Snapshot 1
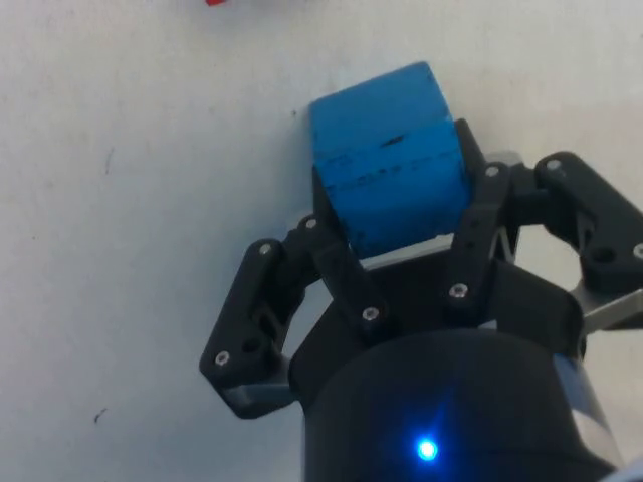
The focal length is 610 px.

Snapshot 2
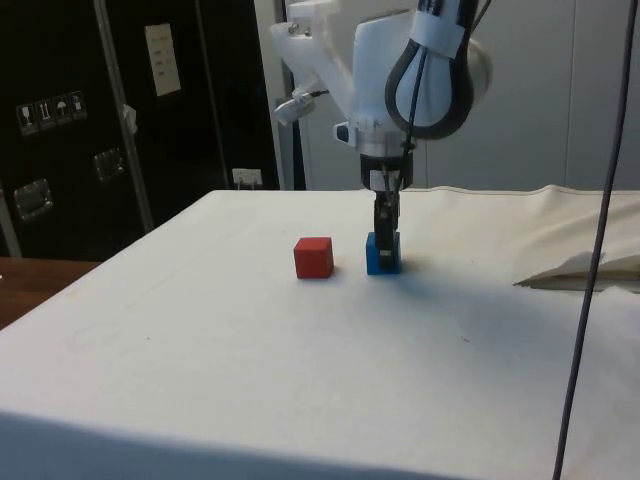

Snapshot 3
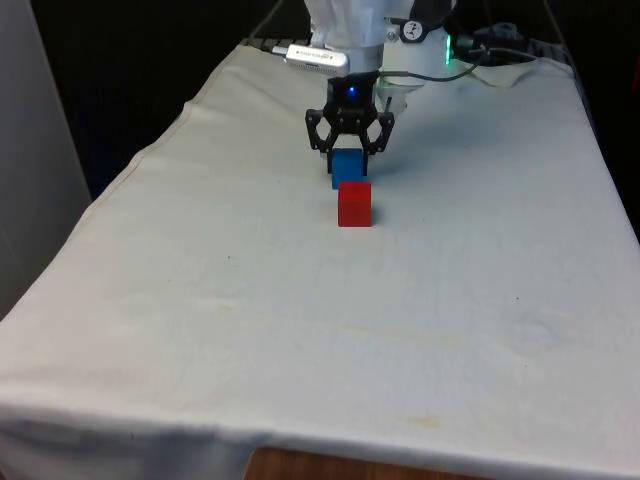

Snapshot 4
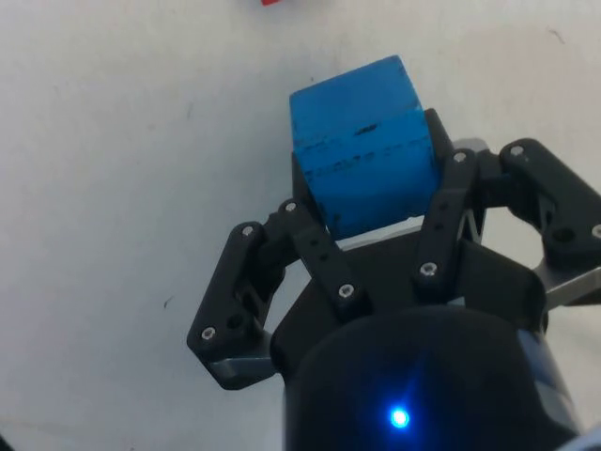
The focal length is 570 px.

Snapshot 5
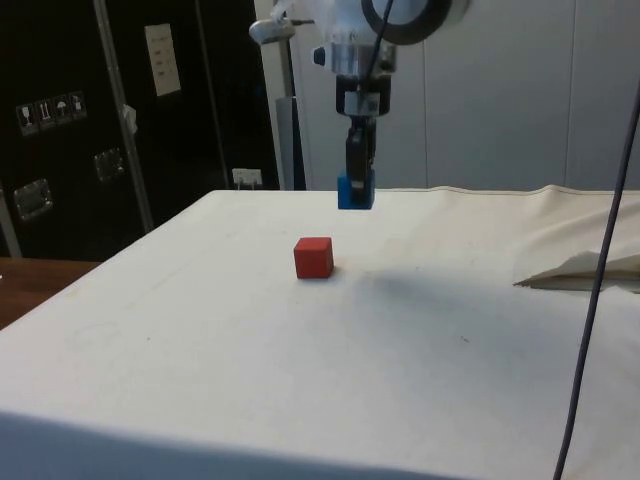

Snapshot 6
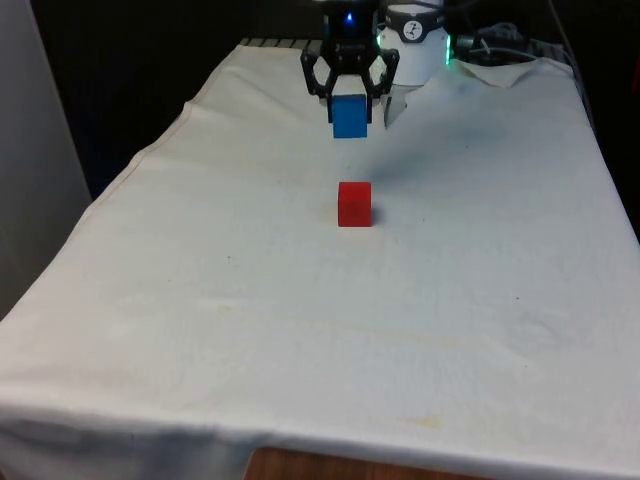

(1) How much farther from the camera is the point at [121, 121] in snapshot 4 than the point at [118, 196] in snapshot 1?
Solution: 0.10 metres
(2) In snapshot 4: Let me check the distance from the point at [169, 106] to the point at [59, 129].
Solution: About 0.08 metres
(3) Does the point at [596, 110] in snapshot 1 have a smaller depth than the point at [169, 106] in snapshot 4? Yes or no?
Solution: Yes
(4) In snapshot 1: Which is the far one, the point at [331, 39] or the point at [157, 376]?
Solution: The point at [157, 376]
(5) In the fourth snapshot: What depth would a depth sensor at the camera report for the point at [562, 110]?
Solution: About 0.37 metres
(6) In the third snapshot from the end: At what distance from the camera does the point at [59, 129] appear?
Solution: About 0.38 metres
